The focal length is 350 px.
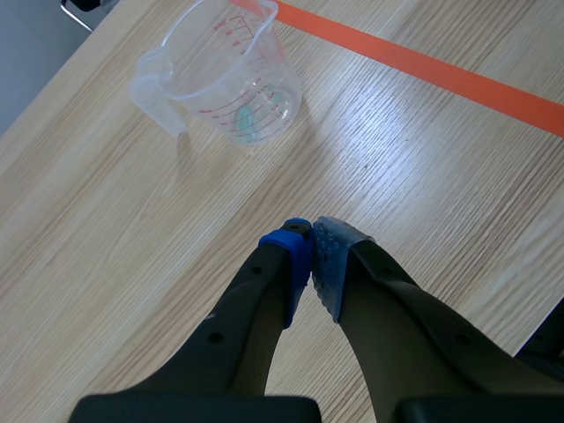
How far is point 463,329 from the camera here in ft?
0.219

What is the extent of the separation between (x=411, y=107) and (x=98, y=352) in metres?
0.318

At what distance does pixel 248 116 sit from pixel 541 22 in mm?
213

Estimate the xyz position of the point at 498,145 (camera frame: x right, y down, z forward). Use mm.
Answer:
(138, -47, 221)

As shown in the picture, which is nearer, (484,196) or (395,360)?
(395,360)

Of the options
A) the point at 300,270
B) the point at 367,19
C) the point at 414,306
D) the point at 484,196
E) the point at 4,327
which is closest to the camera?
the point at 414,306

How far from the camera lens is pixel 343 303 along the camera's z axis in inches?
4.10

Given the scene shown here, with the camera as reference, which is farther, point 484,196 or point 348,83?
point 348,83

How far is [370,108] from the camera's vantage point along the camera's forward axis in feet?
0.875

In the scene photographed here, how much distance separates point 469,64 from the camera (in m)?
0.247

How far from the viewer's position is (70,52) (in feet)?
2.788

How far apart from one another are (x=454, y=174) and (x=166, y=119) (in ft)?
0.784

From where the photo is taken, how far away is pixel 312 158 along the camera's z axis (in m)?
0.272

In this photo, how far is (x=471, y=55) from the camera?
24.9 cm

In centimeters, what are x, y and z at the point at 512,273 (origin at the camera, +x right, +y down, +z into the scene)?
(13.0, 3.2, 19.6)

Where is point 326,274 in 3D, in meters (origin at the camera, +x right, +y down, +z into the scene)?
(0.013, 0.018, 0.111)

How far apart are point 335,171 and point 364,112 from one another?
5.3 centimetres

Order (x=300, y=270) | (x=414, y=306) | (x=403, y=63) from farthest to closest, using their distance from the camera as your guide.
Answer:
1. (x=403, y=63)
2. (x=300, y=270)
3. (x=414, y=306)

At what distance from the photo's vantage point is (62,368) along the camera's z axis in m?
0.295

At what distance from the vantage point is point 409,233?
0.224 meters

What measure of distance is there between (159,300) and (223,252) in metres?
0.067

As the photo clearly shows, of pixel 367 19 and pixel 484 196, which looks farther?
pixel 367 19

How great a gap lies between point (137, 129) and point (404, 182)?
0.280 metres
